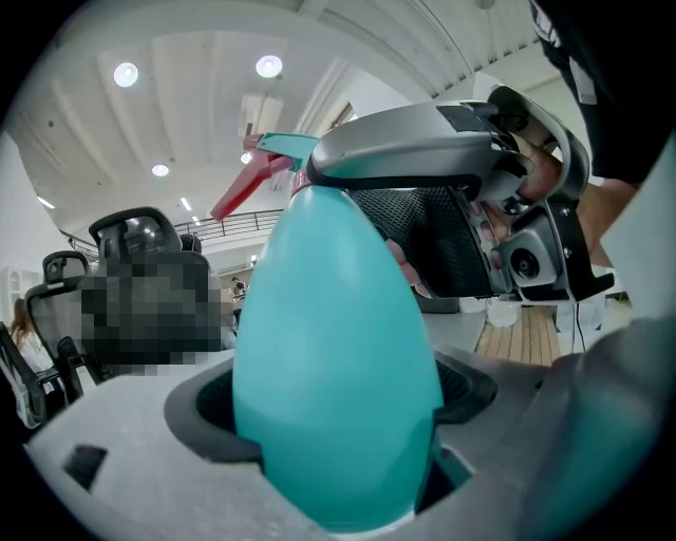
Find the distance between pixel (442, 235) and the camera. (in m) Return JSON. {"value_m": 0.10}
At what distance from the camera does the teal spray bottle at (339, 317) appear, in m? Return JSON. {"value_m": 0.06}
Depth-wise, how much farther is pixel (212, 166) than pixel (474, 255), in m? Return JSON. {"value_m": 4.09}
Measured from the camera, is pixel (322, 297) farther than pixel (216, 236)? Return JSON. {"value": false}
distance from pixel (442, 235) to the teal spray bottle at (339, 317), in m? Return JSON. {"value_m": 0.09}
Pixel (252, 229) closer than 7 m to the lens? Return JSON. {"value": true}
